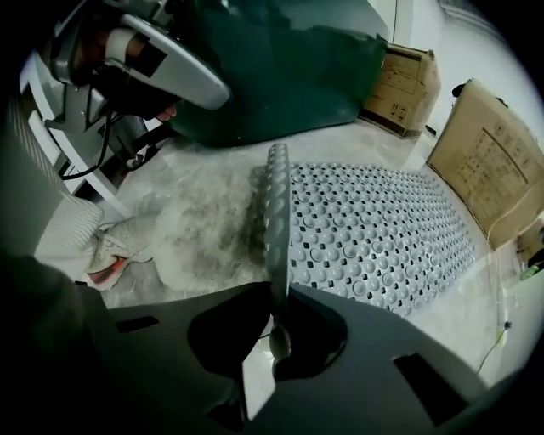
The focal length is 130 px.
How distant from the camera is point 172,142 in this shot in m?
0.52

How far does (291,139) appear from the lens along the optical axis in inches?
15.29

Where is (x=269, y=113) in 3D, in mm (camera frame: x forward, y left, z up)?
(298, 9, 287)

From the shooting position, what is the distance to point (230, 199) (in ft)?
0.54

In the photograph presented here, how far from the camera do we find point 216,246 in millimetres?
138

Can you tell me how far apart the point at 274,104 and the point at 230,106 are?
11.7cm

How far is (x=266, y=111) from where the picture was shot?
290mm

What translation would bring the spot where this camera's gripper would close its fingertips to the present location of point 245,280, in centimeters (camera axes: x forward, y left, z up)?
(4.5, 2.8, -2.7)

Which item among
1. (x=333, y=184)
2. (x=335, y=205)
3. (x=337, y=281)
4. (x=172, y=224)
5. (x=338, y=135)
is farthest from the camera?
(x=338, y=135)

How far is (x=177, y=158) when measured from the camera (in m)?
0.39

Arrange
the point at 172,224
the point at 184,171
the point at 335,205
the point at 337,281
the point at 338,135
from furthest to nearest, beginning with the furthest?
the point at 338,135 → the point at 184,171 → the point at 335,205 → the point at 337,281 → the point at 172,224

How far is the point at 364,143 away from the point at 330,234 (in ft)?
1.46

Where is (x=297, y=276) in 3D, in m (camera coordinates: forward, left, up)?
(0.159, -0.032, -0.078)

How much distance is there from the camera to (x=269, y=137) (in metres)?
0.37

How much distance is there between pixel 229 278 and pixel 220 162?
1.014 ft

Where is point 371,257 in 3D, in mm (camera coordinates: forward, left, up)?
(162, -149, -61)

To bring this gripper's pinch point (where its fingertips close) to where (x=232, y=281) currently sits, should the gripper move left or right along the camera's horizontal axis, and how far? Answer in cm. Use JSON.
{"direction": "left", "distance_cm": 4.5}

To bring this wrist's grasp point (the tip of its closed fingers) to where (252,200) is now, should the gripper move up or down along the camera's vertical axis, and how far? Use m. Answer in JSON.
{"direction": "up", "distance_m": 0.079}

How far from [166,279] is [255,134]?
1.310 ft

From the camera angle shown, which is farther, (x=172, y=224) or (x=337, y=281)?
(x=337, y=281)

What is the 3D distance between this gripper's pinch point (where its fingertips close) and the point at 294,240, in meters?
0.09

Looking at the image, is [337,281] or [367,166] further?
[367,166]

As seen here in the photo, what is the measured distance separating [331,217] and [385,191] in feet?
0.56

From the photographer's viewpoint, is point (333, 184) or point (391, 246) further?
point (333, 184)

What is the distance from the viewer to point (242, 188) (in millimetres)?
181

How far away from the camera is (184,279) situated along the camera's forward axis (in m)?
0.12

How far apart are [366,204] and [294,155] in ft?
0.72
